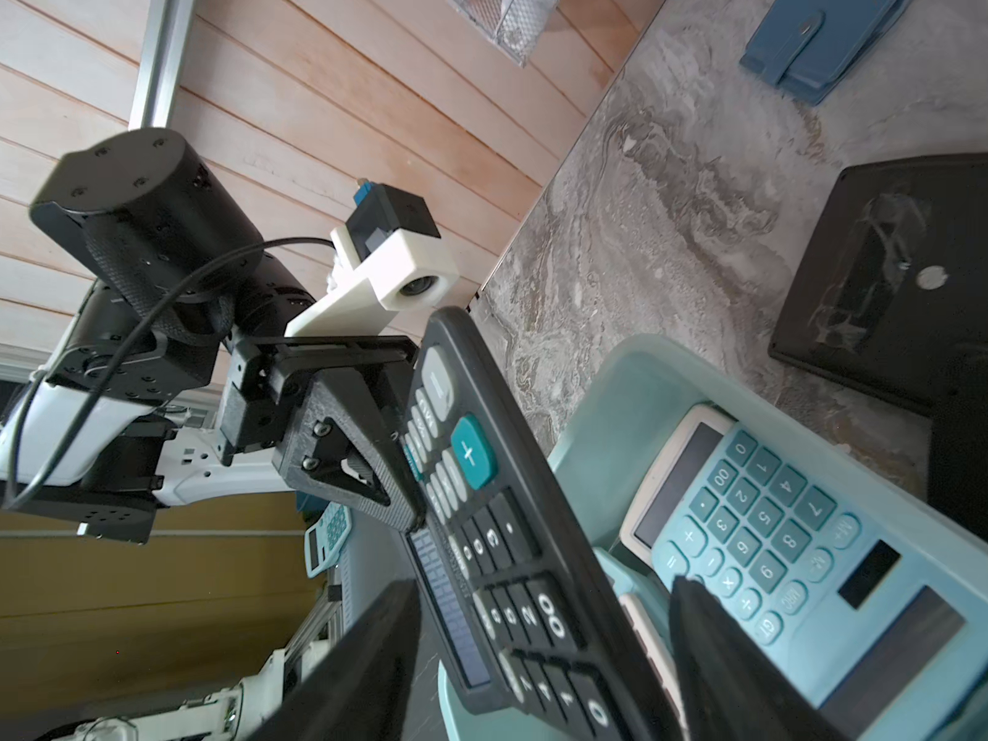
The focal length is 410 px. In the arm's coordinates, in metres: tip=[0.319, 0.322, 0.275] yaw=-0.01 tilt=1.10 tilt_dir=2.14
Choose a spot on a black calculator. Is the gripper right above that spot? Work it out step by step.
Black calculator: pixel (569, 667)
Going straight down, the gripper lands at: (555, 600)
Offset right in the image ≈ -0.006 m (as if seen from straight overhead; perspective puts the point's pixel right of the landing spot)
Offset up in the image ≈ -0.015 m
Image right, in the arm's axes = (cos(yaw), sin(yaw)) = (cos(-0.01), sin(-0.01)) = (1.000, -0.010)
Image up, in the arm's axes = (-sin(yaw), cos(yaw)) = (0.010, 1.000)
Move = offset right · image right + offset up · image up = -0.006 · (1.000, -0.010) + (-0.015) · (0.010, 1.000) = (-0.006, -0.015) m
New position = tip + move = (0.319, 0.322) + (-0.006, -0.015) = (0.313, 0.307) m
Distance to move = √((-0.006)² + (-0.015)²) = 0.016 m
Lined up (within 0.02 m)? 0.016 < 0.02, so yes
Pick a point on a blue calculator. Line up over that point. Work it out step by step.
Blue calculator: pixel (874, 631)
Going straight down, the gripper lands at: (555, 600)
Offset right in the image ≈ 0.021 m
Offset up in the image ≈ -0.023 m
Image right, in the arm's axes = (cos(yaw), sin(yaw)) = (cos(-0.01), sin(-0.01)) = (1.000, -0.010)
Image up, in the arm's axes = (-sin(yaw), cos(yaw)) = (0.010, 1.000)
Move = offset right · image right + offset up · image up = 0.021 · (1.000, -0.010) + (-0.023) · (0.010, 1.000) = (0.021, -0.023) m
New position = tip + move = (0.319, 0.322) + (0.021, -0.023) = (0.340, 0.299) m
Distance to move = √(0.021² + (-0.023)²) = 0.031 m
Lined up already (within 0.02 m)? 0.031 ≥ 0.02, so no
